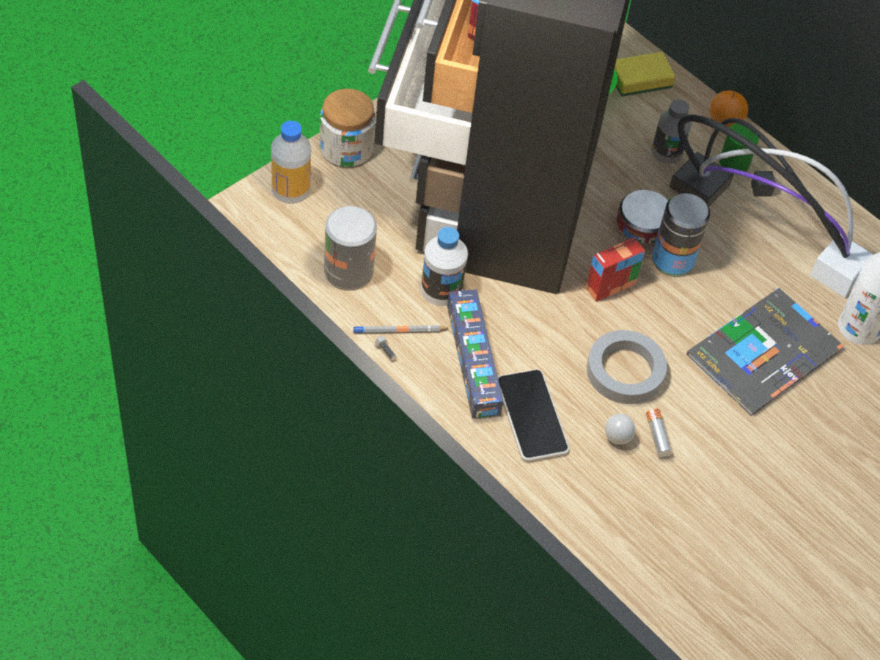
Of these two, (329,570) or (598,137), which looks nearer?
(329,570)

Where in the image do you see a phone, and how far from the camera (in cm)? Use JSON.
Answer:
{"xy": [532, 416], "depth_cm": 233.7}

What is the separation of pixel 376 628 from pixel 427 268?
0.519 meters

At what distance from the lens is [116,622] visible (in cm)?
304.5

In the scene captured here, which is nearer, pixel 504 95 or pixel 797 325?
pixel 504 95

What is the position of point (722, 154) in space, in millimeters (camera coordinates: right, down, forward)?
(414, -257, 2439)

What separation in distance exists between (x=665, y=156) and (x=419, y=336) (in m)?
0.528

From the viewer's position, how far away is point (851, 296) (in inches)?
95.37

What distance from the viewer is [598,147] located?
8.712ft

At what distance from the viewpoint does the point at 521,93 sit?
85.15 inches

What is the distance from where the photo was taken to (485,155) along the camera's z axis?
7.456ft

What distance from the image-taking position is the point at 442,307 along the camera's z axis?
2446 mm

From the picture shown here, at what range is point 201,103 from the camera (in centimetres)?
380.5

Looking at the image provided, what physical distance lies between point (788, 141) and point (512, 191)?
861 mm

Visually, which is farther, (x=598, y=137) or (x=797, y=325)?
(x=598, y=137)

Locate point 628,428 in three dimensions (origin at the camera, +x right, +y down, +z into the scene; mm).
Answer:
(261, 136, 2301)

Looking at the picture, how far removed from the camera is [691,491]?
7.527 feet

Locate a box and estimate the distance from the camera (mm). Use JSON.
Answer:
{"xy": [614, 269], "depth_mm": 2427}

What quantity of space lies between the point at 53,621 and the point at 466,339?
3.686 ft
